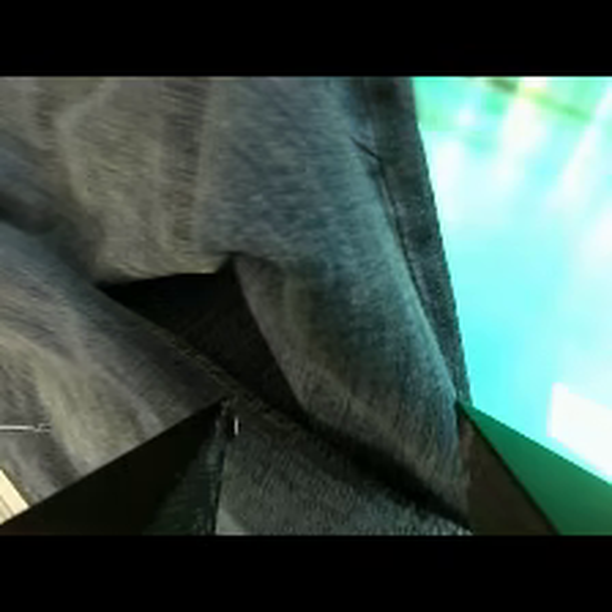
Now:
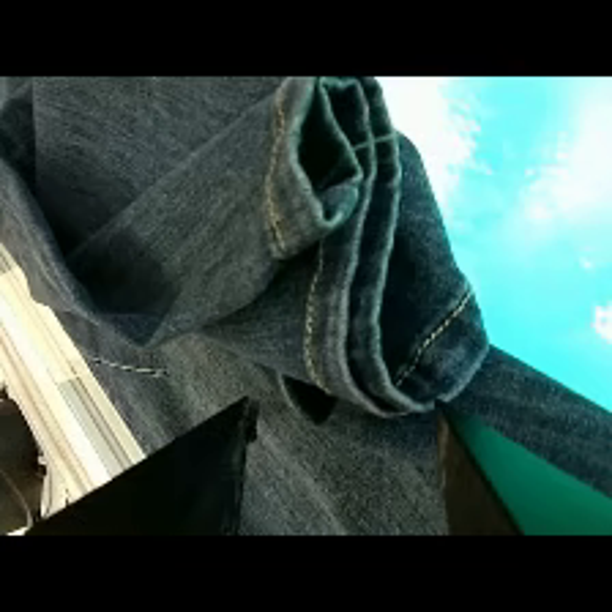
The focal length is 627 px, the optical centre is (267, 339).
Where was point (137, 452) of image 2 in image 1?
[23, 506]
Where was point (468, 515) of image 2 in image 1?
on the gripper
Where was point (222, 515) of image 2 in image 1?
on the gripper
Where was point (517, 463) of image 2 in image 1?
on the gripper
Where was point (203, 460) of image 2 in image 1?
on the gripper
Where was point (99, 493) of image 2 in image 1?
on the gripper
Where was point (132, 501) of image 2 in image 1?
on the gripper
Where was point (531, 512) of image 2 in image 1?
on the gripper
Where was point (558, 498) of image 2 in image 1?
on the gripper
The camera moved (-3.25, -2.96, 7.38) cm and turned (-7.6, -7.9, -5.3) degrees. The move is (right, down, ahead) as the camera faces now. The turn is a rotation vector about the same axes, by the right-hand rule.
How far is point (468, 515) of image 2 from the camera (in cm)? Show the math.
Match in image 1: it moves with the camera, so can't triangulate
Estimated depth ≈ 13.5 cm
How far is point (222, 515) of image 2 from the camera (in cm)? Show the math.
Match in image 1: it moves with the camera, so can't triangulate
Estimated depth ≈ 13.9 cm
